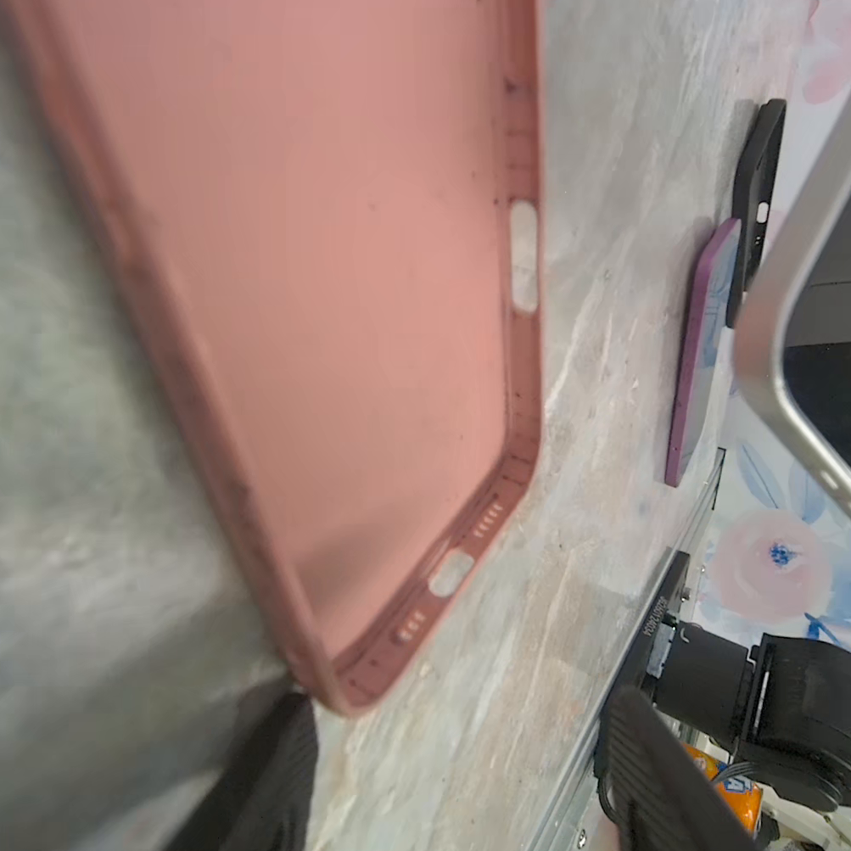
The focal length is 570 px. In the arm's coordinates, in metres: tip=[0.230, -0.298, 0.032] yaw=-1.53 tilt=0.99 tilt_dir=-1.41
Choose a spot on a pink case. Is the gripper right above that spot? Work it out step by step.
Pink case: pixel (281, 36)
Where the gripper would land: (381, 678)
Offset right in the image ≈ -0.007 m
Offset up in the image ≈ 0.093 m
Image right, in the arm's axes = (cos(yaw), sin(yaw)) = (cos(-1.53), sin(-1.53)) = (0.041, -0.999)
Image up, in the arm's axes = (-sin(yaw), cos(yaw)) = (0.999, 0.041)
Move = offset right × image right + offset up × image up = -0.007 × (0.041, -0.999) + 0.093 × (0.999, 0.041) = (0.093, 0.011) m
Target = tip + move = (0.230, -0.298) + (0.093, 0.011) = (0.323, -0.287) m
Length of the move = √(0.093² + 0.011²) = 0.094 m
Lined up (within 0.02 m)? 0.094 ≥ 0.02, so no
